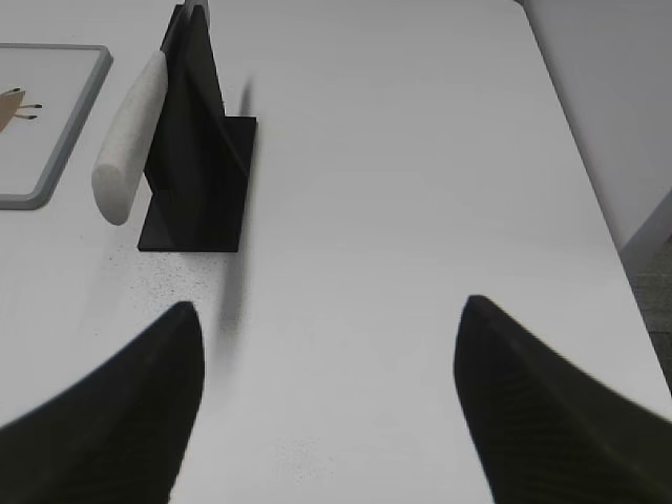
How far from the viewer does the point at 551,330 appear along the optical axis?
36.9 cm

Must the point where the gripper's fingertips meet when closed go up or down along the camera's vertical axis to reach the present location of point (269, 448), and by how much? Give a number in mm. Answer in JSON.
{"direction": "down", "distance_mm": 108}

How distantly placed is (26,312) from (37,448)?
0.361 metres

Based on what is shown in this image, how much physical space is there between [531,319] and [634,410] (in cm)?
31.7

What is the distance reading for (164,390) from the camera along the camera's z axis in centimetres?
9.3

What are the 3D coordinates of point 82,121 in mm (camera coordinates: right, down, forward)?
(-243, -106, 493)

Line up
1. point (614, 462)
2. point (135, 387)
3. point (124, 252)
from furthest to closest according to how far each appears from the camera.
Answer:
point (124, 252) > point (135, 387) > point (614, 462)

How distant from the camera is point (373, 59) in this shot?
1.817 ft

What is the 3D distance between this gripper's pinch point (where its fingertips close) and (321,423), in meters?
0.230

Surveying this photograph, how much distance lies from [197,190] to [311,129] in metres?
0.142

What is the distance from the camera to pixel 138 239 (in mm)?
413

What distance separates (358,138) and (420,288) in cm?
16.7

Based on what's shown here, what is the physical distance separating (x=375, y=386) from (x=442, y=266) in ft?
0.363

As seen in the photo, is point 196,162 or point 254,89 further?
point 254,89

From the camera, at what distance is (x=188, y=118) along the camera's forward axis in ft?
1.200

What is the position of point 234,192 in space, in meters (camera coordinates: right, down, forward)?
(-0.088, -0.034, 0.436)

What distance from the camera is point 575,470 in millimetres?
68

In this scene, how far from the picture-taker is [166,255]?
0.404m

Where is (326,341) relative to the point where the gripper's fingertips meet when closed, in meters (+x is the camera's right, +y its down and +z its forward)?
(-0.007, 0.051, 0.241)

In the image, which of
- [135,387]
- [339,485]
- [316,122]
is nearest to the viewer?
[135,387]

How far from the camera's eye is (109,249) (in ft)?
1.335

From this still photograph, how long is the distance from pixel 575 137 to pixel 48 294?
477 mm

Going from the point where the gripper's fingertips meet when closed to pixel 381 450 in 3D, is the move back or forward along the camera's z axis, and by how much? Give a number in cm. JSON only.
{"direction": "forward", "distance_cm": 19.9}

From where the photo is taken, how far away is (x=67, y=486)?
6.0cm

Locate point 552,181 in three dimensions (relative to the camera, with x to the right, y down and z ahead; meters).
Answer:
(0.188, -0.045, 0.453)

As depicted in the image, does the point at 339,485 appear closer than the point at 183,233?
Yes

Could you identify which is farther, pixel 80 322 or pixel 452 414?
pixel 80 322
